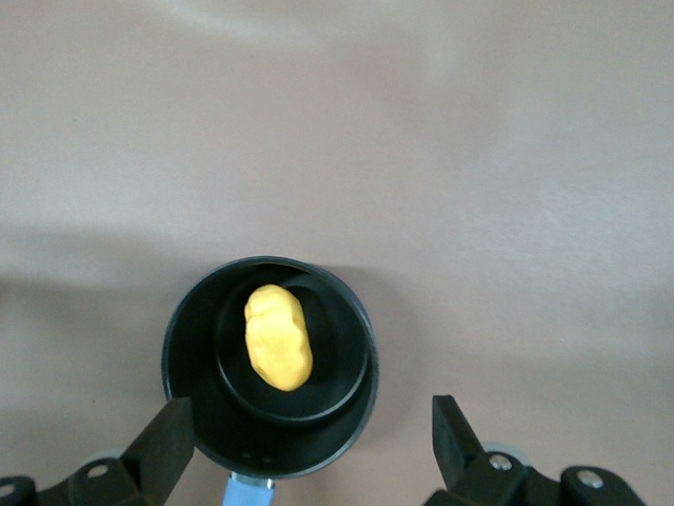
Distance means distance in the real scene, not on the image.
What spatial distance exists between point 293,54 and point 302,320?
254mm

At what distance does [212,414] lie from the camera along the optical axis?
349 millimetres

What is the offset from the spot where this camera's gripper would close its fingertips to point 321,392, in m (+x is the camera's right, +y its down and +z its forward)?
(-0.006, 0.068, 0.214)

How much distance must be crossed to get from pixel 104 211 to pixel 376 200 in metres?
0.276

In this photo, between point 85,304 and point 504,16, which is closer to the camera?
point 504,16

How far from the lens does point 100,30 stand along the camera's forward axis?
414 mm

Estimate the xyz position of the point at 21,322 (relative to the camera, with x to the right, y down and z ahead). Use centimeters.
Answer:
(-33.3, 7.1, 42.3)

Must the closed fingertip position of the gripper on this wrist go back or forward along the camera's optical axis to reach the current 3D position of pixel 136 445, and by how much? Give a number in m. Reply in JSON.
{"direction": "back", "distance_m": 0.048}

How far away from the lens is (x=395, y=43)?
38.1 centimetres

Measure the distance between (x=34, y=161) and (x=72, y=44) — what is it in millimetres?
127

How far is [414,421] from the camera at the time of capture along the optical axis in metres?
0.376

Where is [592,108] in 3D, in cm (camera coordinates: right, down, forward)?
(22.6, -13.1, 36.1)

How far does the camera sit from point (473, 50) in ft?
1.223

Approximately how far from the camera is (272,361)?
1.106 ft

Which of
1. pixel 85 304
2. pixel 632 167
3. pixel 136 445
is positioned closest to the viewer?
pixel 136 445

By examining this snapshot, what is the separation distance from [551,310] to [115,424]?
0.438 meters

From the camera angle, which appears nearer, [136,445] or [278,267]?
[136,445]

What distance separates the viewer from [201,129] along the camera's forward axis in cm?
40.2

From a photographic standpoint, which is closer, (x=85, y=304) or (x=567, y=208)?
(x=567, y=208)

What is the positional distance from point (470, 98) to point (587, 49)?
11.0 centimetres

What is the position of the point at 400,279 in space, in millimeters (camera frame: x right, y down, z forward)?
(57, 23, 379)

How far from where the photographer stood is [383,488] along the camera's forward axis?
1.241ft

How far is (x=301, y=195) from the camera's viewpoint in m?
0.390

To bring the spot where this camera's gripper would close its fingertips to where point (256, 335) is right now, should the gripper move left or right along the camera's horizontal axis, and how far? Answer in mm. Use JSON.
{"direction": "left", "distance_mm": 58}

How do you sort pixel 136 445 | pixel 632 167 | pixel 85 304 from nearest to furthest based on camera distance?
pixel 136 445 → pixel 632 167 → pixel 85 304

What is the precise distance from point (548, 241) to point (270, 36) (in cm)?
32.6

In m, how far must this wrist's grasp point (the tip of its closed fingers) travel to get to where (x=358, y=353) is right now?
0.212
